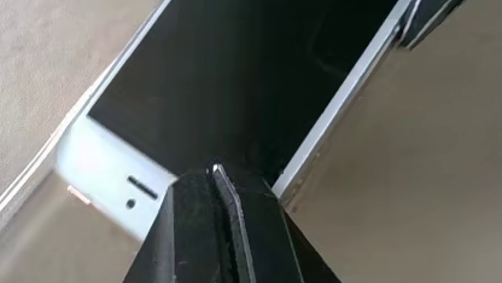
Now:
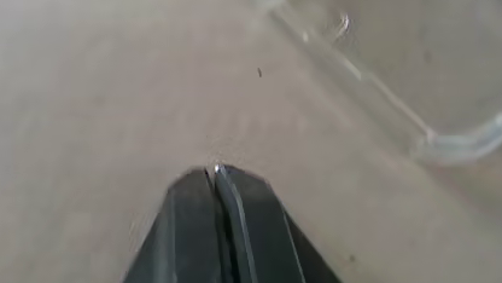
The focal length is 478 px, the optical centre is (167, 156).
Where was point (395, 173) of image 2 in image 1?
out of view
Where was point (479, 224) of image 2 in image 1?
out of view
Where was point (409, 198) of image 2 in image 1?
out of view
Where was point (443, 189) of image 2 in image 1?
out of view
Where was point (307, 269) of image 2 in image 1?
on the gripper
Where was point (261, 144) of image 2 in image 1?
out of view
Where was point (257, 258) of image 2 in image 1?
on the gripper
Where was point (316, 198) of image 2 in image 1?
out of view
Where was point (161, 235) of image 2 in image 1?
on the gripper
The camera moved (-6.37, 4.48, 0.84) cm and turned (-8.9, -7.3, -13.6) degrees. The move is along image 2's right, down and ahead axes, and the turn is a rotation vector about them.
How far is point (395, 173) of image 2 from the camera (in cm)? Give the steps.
In image 1: out of view, so can't triangulate
Depth by eye ≈ 10.4 cm
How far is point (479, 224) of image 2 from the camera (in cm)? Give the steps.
In image 1: out of view, so can't triangulate
Depth by eye ≈ 9.9 cm
